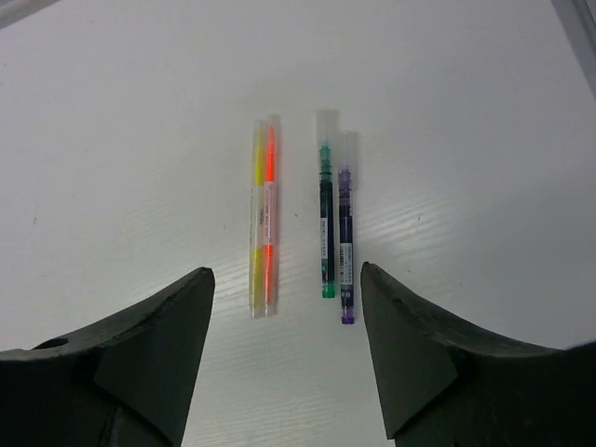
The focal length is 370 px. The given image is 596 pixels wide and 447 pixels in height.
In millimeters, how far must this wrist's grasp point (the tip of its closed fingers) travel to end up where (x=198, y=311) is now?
38

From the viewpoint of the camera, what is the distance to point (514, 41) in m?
0.261

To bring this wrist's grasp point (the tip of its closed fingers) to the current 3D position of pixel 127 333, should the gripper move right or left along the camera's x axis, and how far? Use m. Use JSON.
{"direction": "left", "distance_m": 0.033}

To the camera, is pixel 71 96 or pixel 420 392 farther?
pixel 71 96

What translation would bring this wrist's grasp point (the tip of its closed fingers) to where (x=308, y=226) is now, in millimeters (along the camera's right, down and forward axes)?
(12, -19, 128)

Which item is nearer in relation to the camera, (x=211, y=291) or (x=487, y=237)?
(x=211, y=291)

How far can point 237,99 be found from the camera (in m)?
0.296

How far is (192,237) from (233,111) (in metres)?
0.106

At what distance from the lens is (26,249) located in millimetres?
321

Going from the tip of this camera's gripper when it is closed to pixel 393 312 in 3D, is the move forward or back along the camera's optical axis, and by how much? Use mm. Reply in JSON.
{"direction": "back", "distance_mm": 47}

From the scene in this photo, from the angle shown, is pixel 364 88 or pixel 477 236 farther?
pixel 364 88

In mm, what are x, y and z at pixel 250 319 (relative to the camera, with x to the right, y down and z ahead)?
(-38, 71, 279)

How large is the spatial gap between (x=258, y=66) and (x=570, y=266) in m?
0.270

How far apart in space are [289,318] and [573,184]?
0.218m

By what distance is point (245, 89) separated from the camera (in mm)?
296

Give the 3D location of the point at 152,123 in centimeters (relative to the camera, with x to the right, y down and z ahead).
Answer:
(-12.4, -8.7, 30.9)

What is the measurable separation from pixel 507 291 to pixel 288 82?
222 mm

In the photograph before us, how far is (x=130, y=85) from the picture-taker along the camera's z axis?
316 millimetres

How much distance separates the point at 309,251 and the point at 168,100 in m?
0.175

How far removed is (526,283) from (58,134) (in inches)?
15.61

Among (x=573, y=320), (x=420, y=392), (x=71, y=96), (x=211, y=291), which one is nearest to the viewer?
(x=420, y=392)

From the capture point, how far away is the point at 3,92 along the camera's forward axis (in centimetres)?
34.0

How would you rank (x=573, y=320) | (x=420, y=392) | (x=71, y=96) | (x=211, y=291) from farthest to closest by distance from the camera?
(x=71, y=96) → (x=573, y=320) → (x=211, y=291) → (x=420, y=392)

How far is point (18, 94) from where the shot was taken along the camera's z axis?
0.337 m

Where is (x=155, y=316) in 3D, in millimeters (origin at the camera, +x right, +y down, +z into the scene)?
(-37, 23, 93)

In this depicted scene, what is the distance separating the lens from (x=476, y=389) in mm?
56

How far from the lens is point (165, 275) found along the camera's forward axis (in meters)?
0.295
